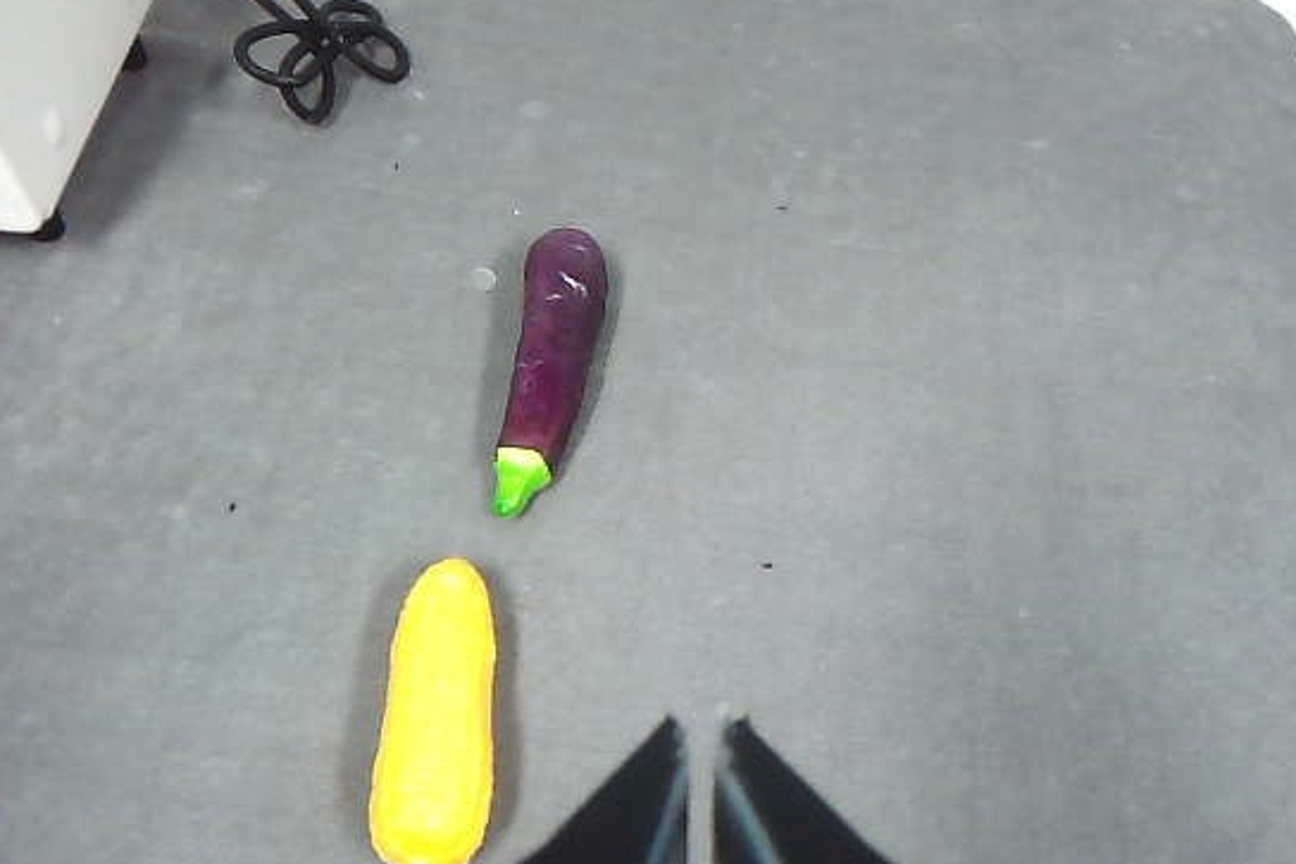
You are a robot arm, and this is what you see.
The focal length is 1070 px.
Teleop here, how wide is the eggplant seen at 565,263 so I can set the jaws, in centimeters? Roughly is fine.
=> 3 cm
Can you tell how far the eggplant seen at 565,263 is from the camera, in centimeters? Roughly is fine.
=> 53 cm
